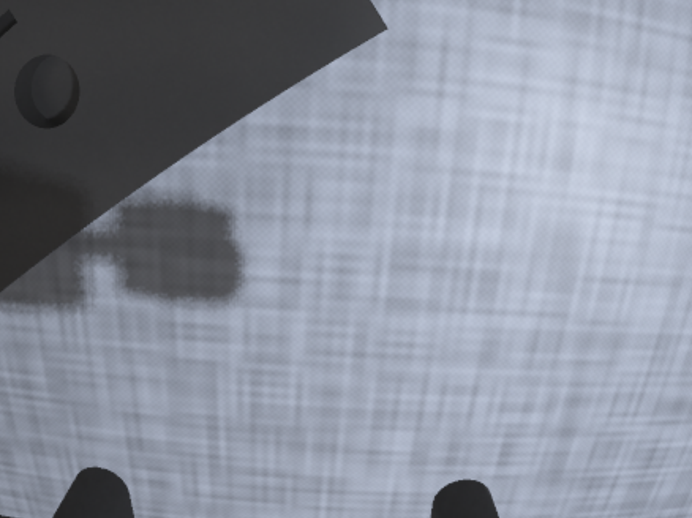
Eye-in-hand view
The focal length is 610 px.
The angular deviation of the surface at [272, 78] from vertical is 90 degrees.
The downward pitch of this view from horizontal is 70 degrees.
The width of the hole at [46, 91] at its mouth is 2.6cm.
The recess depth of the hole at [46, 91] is 1.3cm.
